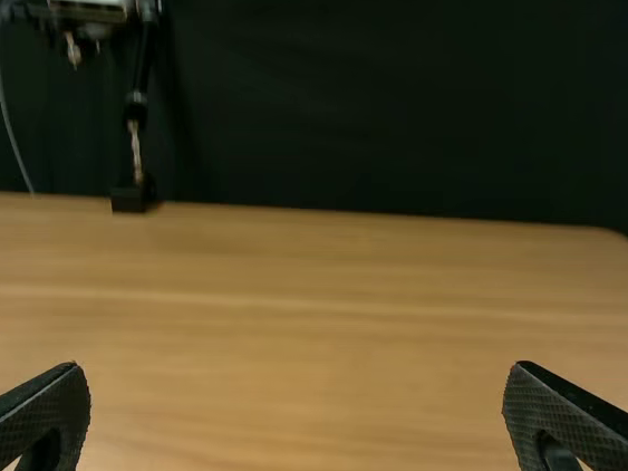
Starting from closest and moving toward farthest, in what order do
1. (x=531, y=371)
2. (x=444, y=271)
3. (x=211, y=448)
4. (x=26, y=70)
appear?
(x=531, y=371) < (x=211, y=448) < (x=444, y=271) < (x=26, y=70)

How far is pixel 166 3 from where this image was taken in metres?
0.600

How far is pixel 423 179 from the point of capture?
0.707 meters

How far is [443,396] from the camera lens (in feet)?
1.107

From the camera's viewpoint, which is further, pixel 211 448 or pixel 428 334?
pixel 428 334

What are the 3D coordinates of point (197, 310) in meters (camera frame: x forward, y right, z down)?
(0.406, -0.110, 0.071)

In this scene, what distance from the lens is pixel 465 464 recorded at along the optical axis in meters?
0.286

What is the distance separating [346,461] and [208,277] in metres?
0.244

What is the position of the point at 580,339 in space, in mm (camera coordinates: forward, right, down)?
(416, 250, 98)

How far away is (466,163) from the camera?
0.697m

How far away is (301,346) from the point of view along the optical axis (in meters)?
0.375

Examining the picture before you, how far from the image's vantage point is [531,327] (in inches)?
16.76

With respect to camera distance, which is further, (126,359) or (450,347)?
(450,347)

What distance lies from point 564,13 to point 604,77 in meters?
0.113

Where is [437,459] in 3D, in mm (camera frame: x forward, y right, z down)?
(287, 81, 146)

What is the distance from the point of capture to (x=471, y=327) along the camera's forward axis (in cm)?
41.9

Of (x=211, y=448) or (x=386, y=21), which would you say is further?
(x=386, y=21)

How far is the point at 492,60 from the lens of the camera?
2.087ft

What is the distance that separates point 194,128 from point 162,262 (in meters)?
0.281

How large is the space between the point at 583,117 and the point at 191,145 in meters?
0.606

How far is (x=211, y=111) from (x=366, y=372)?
47.7 cm

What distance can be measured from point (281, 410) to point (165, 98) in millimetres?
522

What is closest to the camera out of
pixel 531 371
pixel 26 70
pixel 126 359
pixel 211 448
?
pixel 531 371
